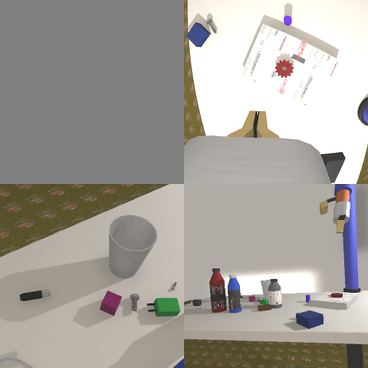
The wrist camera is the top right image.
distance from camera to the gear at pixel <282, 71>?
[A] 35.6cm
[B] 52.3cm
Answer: A
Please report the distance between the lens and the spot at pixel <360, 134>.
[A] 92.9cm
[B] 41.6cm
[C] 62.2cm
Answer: B
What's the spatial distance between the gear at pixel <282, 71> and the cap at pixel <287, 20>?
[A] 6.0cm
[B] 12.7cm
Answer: B
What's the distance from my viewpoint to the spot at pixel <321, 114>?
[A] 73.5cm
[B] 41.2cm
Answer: B
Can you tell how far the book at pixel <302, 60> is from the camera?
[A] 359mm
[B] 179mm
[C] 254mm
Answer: A
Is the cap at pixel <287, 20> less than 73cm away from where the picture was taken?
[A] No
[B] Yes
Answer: B
